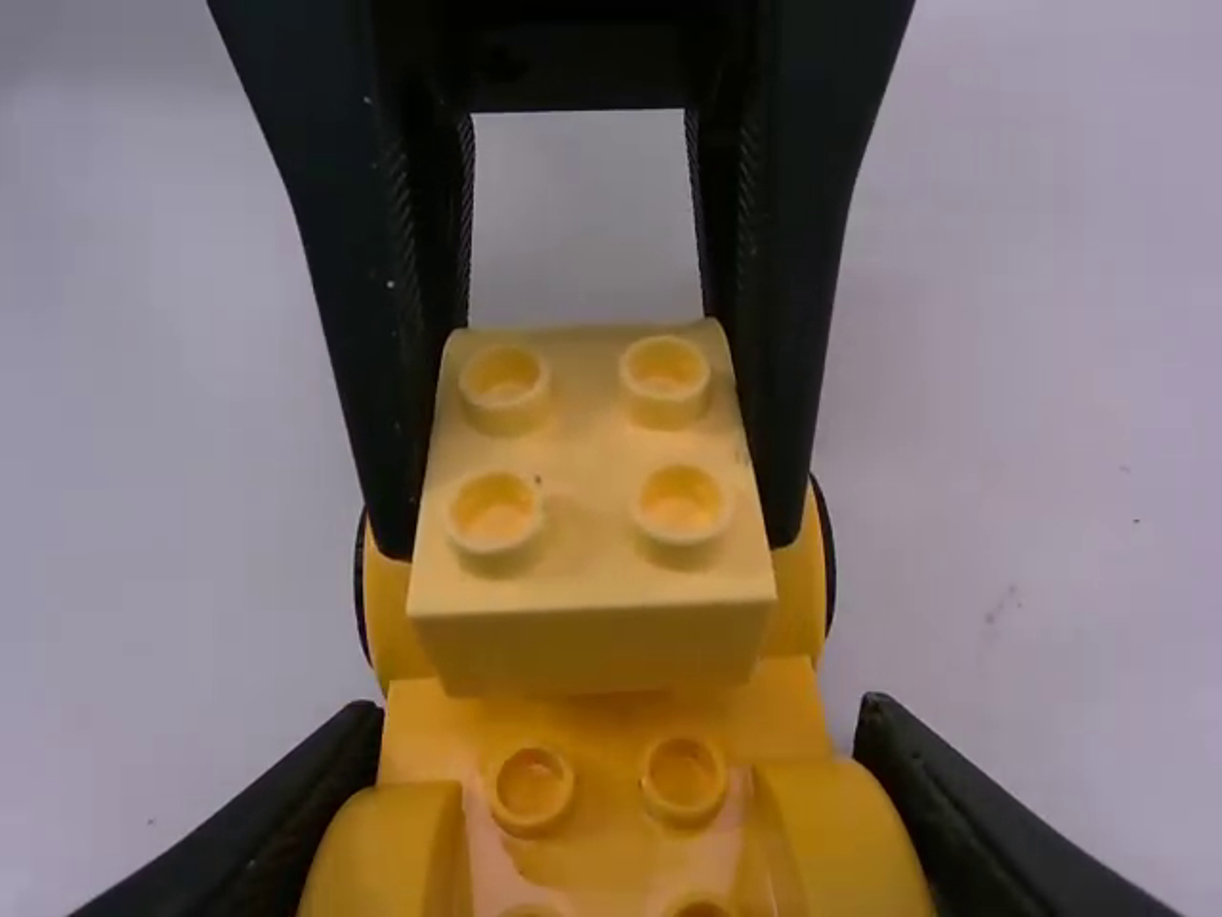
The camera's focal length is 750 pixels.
narrower than 0.02m, the yellow block at (592, 543)? -> no
